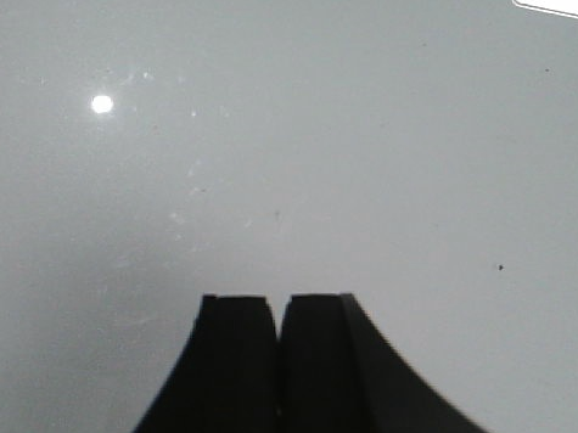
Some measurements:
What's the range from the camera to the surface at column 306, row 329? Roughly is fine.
Seen from the camera, the surface at column 306, row 329 lies at a depth of 4 in.
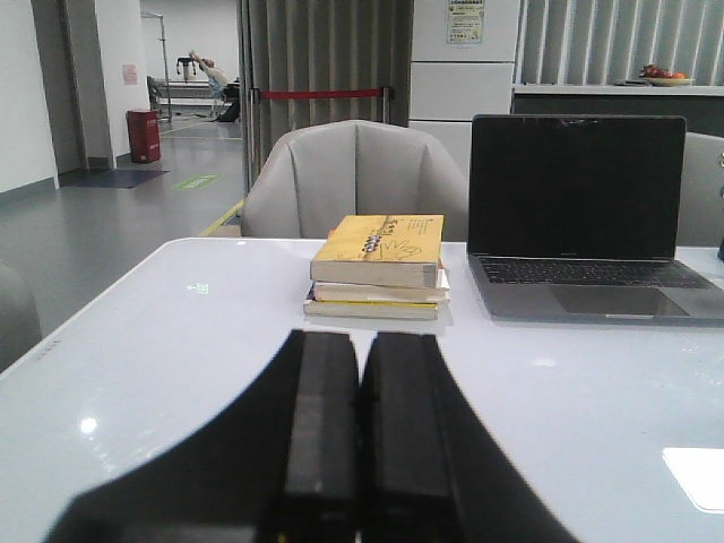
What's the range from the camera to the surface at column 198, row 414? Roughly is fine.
Seen from the camera, the surface at column 198, row 414 lies at a depth of 18 in.
